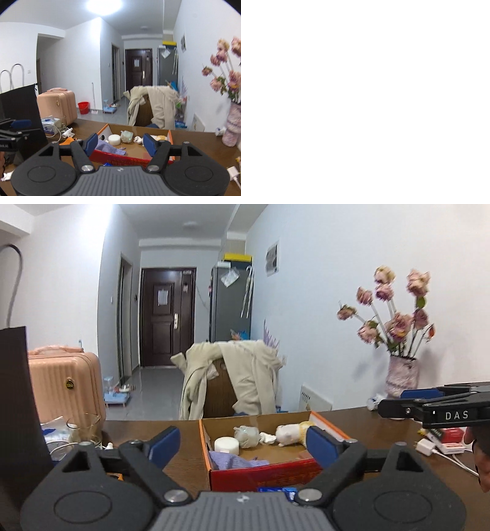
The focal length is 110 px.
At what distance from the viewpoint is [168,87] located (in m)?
1.073

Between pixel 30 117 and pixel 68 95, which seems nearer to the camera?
pixel 30 117

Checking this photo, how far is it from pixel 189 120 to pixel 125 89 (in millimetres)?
3731

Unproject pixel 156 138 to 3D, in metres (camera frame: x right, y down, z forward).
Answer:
(0.161, 0.132, 0.477)

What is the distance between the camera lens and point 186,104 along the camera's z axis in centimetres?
176.5

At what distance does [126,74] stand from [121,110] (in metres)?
2.161

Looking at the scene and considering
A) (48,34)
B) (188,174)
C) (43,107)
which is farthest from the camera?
(48,34)

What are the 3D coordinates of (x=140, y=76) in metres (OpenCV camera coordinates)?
(0.826, -1.379, 4.648)

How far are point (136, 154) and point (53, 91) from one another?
26.74 inches

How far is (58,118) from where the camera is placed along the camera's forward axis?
2.104ft

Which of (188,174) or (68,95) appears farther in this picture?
(68,95)

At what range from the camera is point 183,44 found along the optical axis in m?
1.682

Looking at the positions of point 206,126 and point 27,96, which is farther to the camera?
point 206,126

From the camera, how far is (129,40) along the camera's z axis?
13.731 feet

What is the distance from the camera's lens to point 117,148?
1.649 feet

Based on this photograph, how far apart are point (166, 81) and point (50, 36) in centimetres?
361.7

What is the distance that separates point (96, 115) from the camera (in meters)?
2.936

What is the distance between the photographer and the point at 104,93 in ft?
10.385

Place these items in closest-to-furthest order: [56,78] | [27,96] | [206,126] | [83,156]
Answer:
[83,156] < [27,96] < [206,126] < [56,78]

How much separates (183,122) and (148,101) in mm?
1075

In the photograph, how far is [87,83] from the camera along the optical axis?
117.14 inches

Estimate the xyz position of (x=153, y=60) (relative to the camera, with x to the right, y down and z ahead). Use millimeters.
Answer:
(1316, -2004, 4247)

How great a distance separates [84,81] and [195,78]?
2.728 metres
